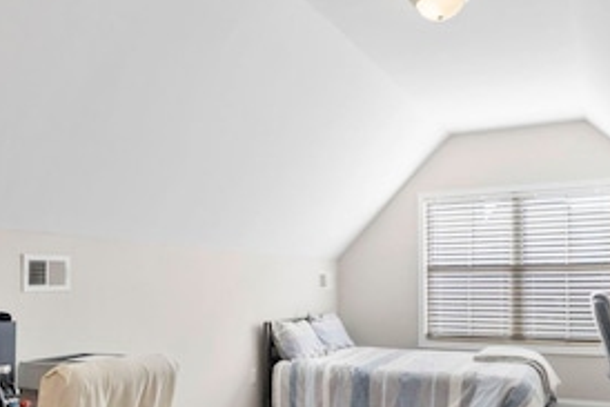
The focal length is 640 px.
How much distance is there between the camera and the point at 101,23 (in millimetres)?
2672

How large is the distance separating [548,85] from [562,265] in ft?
5.92

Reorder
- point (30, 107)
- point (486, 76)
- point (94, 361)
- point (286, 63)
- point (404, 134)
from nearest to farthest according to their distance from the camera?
point (94, 361) < point (30, 107) < point (286, 63) < point (486, 76) < point (404, 134)

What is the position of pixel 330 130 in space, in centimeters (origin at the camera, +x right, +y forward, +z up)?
(18, 460, 49)

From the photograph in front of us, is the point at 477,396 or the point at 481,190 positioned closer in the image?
the point at 477,396

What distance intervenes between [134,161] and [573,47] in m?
2.72

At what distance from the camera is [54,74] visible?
2702mm

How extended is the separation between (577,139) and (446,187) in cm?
123

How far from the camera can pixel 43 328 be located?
3316mm

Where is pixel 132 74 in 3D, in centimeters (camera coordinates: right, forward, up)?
(-77, 295, 56)

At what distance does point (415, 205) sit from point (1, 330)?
434 cm

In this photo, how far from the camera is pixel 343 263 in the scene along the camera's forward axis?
21.9 ft

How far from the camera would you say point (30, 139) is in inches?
113

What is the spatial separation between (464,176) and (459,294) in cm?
114

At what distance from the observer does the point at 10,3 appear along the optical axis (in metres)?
2.39

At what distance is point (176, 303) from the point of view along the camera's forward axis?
4271 millimetres

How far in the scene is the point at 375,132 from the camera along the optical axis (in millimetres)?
5082

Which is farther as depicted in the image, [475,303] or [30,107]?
[475,303]

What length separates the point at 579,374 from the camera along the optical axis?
552 centimetres

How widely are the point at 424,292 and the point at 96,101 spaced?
4.13 m

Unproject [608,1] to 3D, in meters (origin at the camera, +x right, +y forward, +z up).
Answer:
(1.39, 3.05, 0.91)

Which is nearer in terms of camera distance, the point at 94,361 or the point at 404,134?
the point at 94,361

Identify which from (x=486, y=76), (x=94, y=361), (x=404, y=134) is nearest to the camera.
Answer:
(x=94, y=361)
